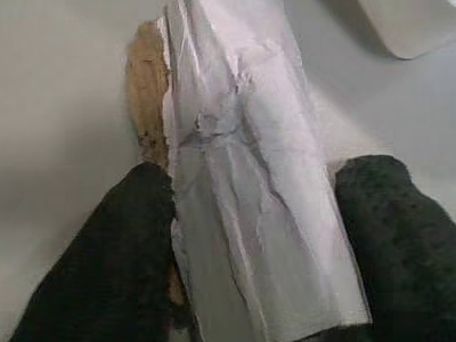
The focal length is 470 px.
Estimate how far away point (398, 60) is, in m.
0.117
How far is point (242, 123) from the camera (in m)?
0.086
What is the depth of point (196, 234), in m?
0.088
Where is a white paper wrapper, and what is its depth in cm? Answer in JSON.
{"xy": [260, 241], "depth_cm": 7.6}
